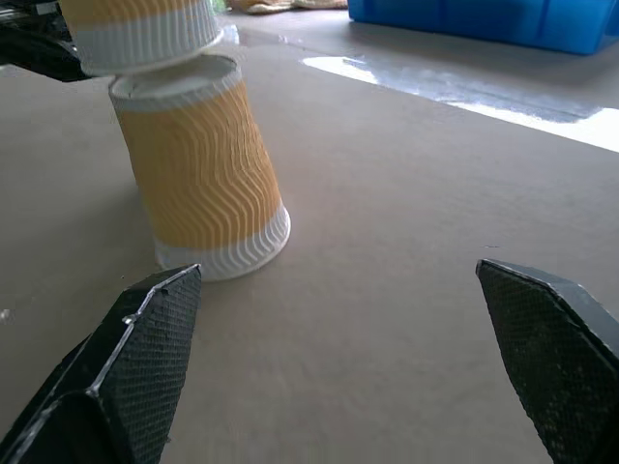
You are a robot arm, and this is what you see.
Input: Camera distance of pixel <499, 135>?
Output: 24.5cm
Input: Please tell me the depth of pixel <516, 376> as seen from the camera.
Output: 8.2cm
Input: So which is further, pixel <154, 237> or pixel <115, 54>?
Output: pixel <154, 237>
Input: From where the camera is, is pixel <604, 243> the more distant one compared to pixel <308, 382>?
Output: yes
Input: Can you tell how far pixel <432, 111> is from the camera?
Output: 28.6cm
